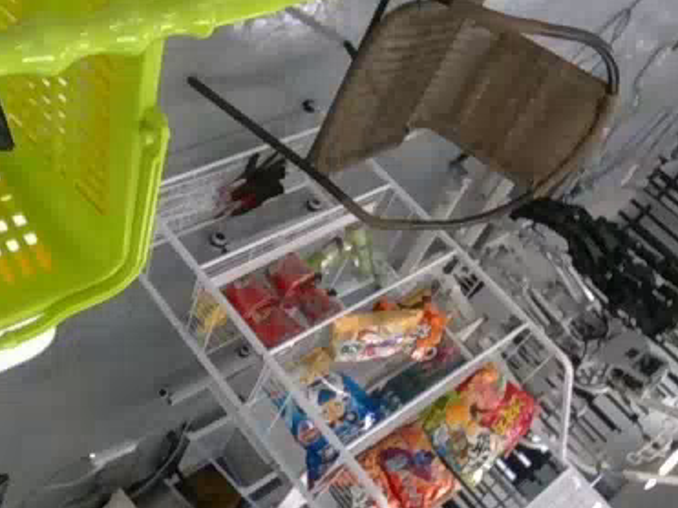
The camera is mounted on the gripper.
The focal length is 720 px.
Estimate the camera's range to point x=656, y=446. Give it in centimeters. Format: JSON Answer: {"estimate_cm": 337.3}
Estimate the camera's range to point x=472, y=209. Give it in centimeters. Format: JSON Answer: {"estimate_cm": 389.1}
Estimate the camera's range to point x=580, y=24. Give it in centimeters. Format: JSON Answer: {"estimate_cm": 325.0}
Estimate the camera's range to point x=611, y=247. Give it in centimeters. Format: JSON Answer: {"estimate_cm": 431.8}
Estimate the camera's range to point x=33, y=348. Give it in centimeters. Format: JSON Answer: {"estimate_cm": 83.4}
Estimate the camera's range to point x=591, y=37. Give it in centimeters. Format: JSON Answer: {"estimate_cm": 152.0}
